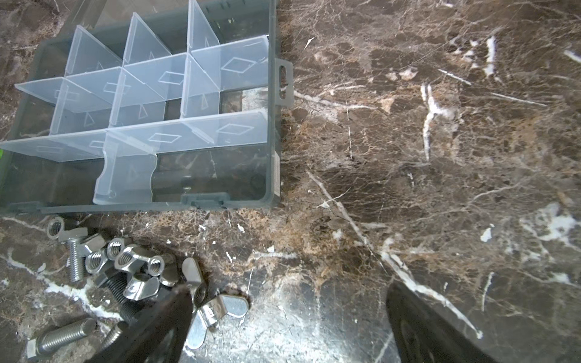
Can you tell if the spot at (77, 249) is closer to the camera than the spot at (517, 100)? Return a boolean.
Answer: False
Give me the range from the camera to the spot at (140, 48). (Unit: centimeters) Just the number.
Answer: 21.7
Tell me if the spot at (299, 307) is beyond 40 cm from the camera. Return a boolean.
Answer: False
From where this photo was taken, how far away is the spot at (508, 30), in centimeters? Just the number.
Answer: 18.9
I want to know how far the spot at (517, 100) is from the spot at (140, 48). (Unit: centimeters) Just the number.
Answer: 36.3
